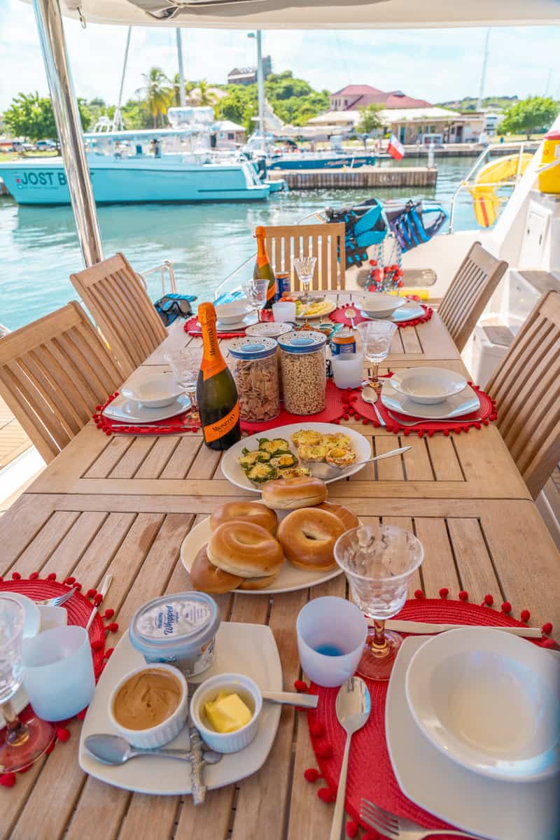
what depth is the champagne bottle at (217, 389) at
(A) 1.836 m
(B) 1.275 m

(B)

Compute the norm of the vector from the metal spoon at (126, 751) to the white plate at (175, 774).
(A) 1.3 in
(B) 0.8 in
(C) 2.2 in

(C)

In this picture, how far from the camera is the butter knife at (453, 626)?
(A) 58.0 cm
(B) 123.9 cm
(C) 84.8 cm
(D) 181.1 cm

(C)

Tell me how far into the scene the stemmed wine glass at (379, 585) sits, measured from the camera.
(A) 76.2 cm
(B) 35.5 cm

(A)

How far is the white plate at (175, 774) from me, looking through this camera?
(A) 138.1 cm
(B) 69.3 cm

(B)

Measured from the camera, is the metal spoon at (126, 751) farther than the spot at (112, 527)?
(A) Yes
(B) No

(B)

